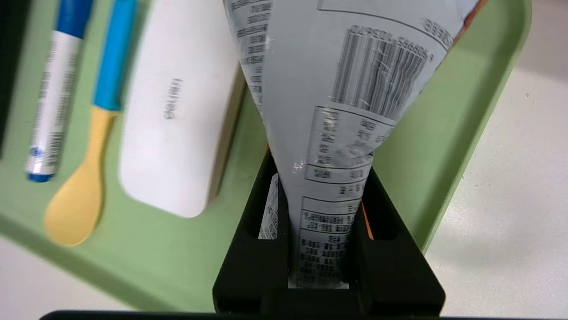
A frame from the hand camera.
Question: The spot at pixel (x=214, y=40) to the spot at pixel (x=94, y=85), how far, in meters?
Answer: 0.111

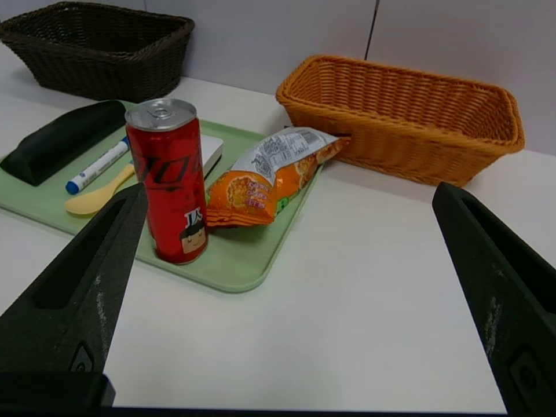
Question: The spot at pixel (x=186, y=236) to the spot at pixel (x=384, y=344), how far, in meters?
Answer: 0.195

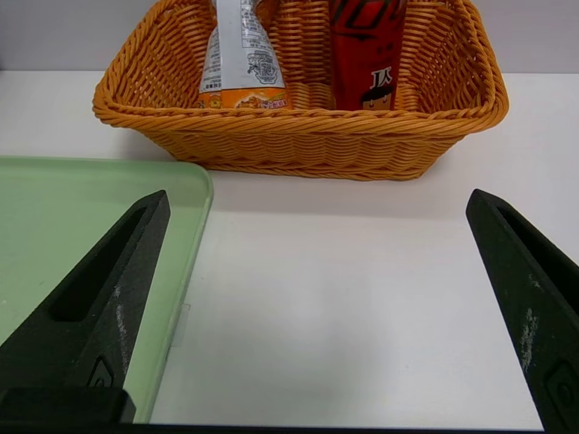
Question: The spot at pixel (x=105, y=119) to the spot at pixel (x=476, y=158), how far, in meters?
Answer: 0.305

